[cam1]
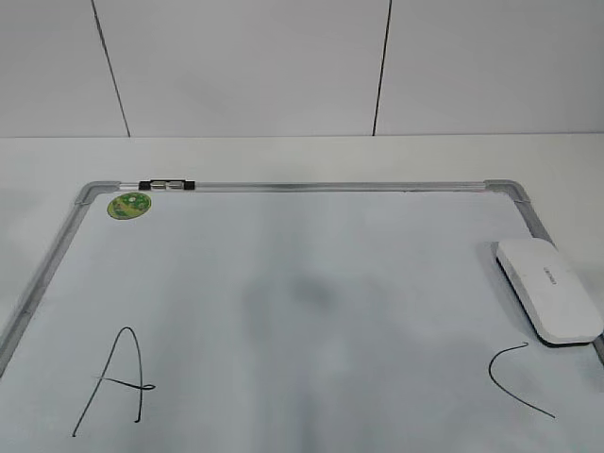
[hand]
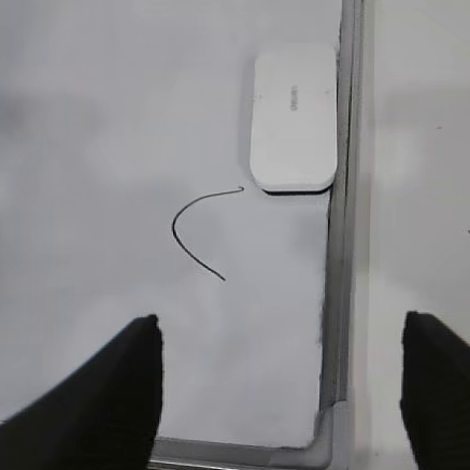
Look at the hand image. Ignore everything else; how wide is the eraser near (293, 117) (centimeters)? Around 6.2 cm, I'd say.
